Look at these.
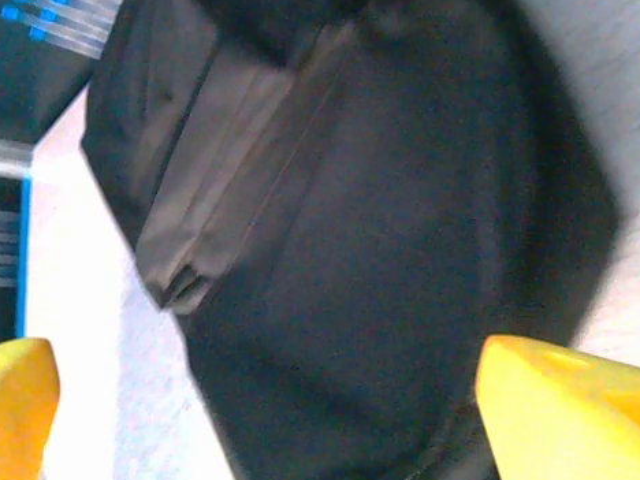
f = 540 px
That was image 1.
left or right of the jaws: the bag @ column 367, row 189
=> Right.
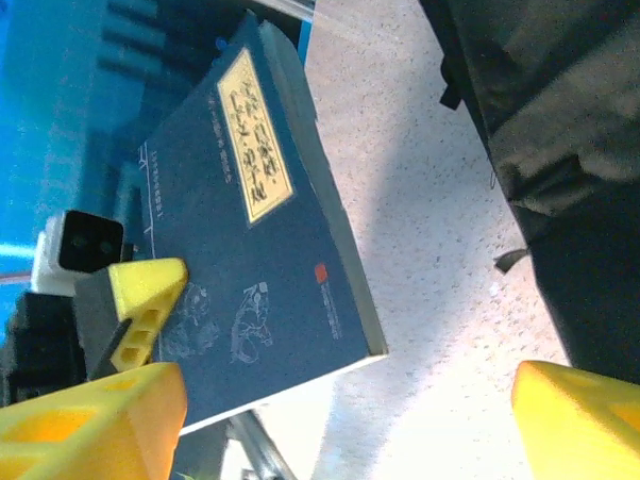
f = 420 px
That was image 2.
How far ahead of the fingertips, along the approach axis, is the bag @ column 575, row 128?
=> 0.135m.
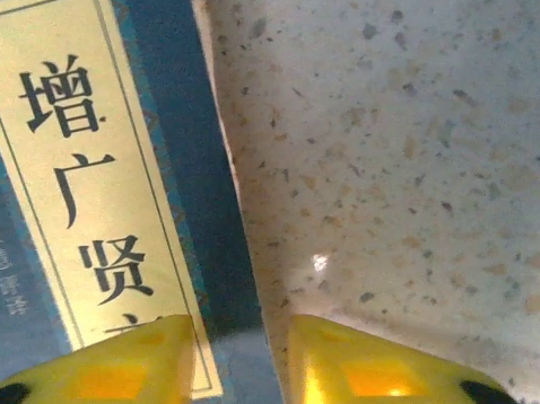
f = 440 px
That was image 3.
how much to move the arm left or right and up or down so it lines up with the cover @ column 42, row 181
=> Left by 0.038m and up by 0.033m.
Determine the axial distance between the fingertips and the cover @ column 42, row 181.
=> 0.007m.
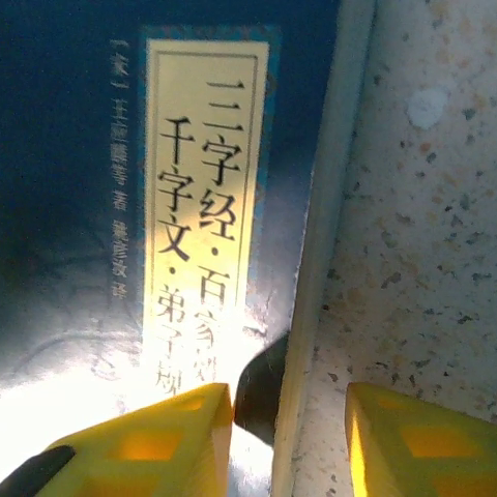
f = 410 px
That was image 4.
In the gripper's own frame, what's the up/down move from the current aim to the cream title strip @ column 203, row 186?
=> Up by 0.046m.
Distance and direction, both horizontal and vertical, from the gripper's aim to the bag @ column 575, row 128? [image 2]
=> Right by 0.112m and up by 0.027m.
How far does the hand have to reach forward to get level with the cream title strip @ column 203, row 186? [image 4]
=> 0.018m.
